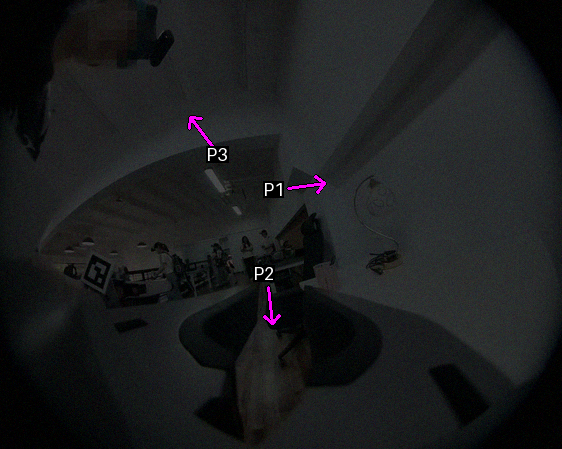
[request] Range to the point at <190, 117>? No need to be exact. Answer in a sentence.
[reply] Relative to the camera, the point at <190, 117> sits at a depth of 51 inches.
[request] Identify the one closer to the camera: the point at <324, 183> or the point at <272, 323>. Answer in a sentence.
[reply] Between the point at <324, 183> and the point at <272, 323>, the lens is nearest to the point at <272, 323>.
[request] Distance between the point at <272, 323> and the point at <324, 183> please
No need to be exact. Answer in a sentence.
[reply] The real-world distance between the point at <272, 323> and the point at <324, 183> is approximately 48 inches.
